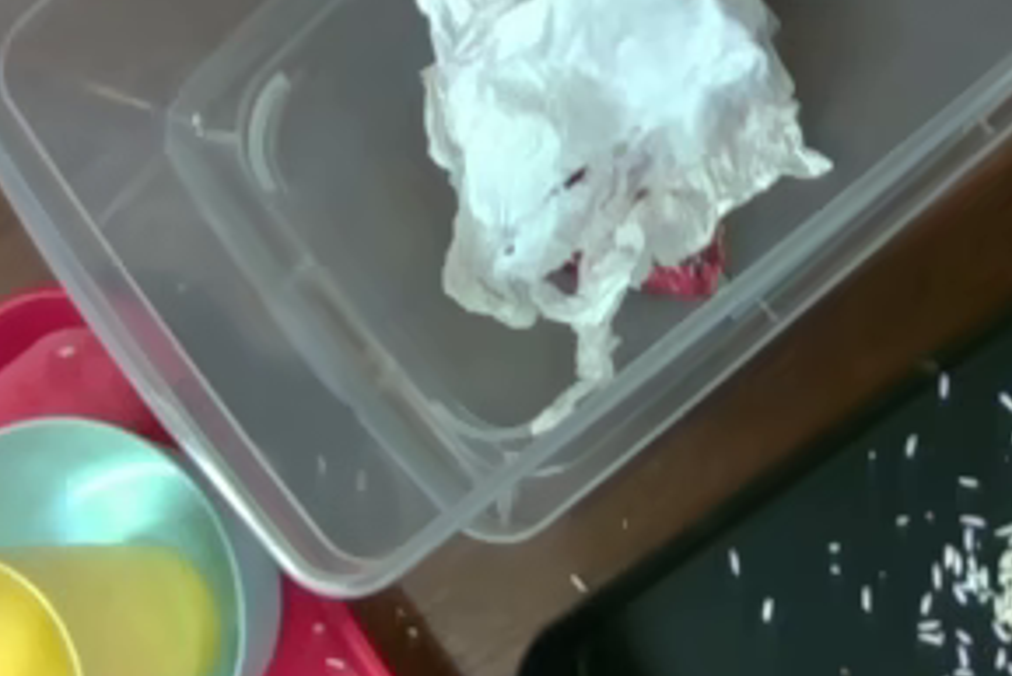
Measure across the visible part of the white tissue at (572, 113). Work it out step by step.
Actual span ~ 10.0 cm
Edge pixels: (440, 164), (770, 38)
Span in the image = sqrt((770 - 440)**2 + (164 - 38)**2) = 353 px
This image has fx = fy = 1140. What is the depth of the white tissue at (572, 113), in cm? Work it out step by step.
Distance from the camera = focal length * actual span / span in the image = 1140 * 10.0 / 353 = 32.3 cm
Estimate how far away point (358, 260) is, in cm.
37.0
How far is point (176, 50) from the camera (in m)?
0.353
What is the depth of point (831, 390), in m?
0.349
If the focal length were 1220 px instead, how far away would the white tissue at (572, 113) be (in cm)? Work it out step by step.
Distance from the camera = focal length * actual span / span in the image = 1220 * 10.0 / 353 = 34.6 cm
